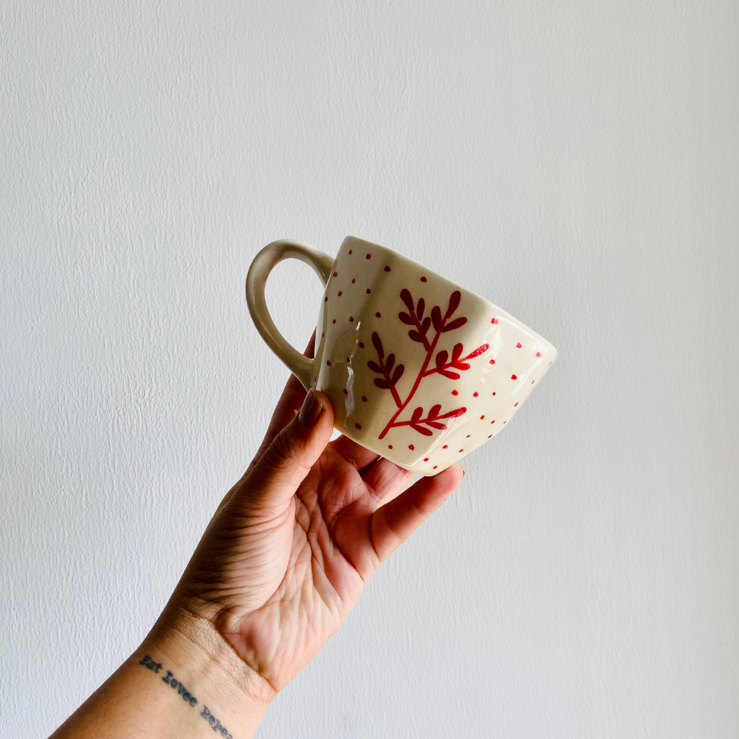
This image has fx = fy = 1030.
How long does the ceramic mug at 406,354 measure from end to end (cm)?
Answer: about 11.7 centimeters
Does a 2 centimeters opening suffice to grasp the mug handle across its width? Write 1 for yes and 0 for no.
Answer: 0
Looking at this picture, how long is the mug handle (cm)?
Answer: about 6.6 centimeters
